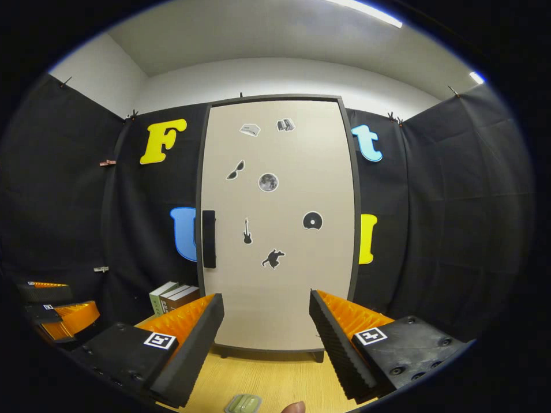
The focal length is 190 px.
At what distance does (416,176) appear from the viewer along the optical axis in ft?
3.110

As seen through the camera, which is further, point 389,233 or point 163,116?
point 389,233

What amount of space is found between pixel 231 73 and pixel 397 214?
4.782 feet

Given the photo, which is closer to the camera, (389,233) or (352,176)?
(352,176)

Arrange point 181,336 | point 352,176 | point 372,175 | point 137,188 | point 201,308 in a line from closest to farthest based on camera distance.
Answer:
point 181,336, point 201,308, point 352,176, point 137,188, point 372,175

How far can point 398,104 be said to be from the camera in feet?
3.848

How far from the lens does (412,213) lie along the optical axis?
0.992 metres

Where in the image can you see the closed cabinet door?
[277,223]

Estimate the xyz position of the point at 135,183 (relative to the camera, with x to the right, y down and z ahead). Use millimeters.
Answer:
(-598, -117, 629)

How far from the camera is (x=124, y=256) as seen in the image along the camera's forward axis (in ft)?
1.865

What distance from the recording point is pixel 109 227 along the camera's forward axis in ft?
1.808

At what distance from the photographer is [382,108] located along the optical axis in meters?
1.102

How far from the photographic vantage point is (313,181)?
16.50 inches

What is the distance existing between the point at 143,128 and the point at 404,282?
1.866 m

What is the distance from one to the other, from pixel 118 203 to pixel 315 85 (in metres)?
1.403

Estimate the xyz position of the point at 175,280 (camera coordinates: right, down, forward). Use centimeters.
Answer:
(-40.8, 34.5, 62.9)

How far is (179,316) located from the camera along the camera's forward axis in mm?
92

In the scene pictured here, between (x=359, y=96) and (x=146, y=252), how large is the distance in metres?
1.705
